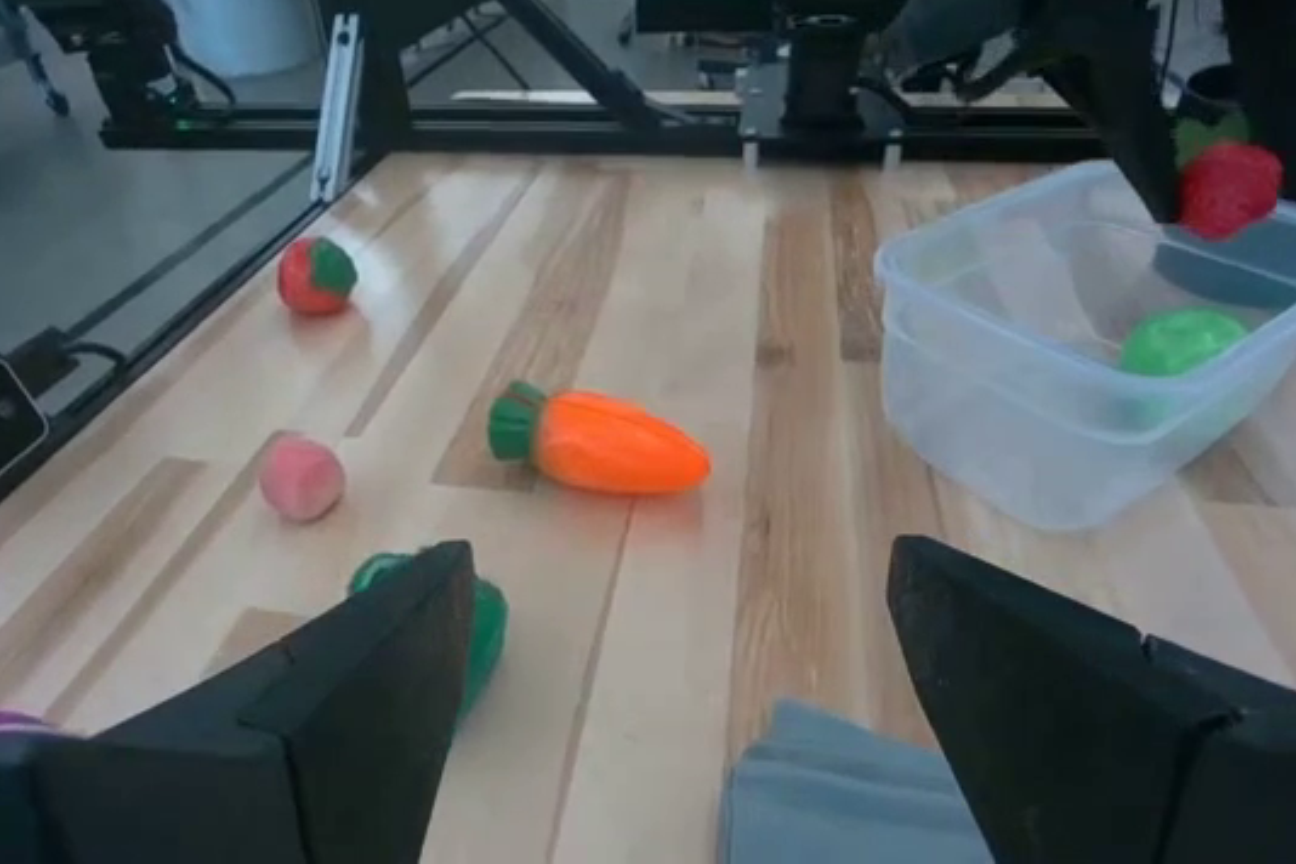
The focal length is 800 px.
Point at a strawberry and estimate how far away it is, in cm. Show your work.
Pixel: (1229, 180)
Edge pixels: (1230, 141), (1230, 236)
Size in pixels = 236 − 141 = 95 px
Physical size ≈ 3.0 cm
Depth = focal length × physical size ÷ size in pixels = 800 × 3.0 ÷ 95 = 25.3 cm
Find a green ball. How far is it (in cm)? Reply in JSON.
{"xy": [1180, 338], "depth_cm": 31.9}
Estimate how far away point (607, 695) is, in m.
0.25
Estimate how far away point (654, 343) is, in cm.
41.8
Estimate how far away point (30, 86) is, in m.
4.41
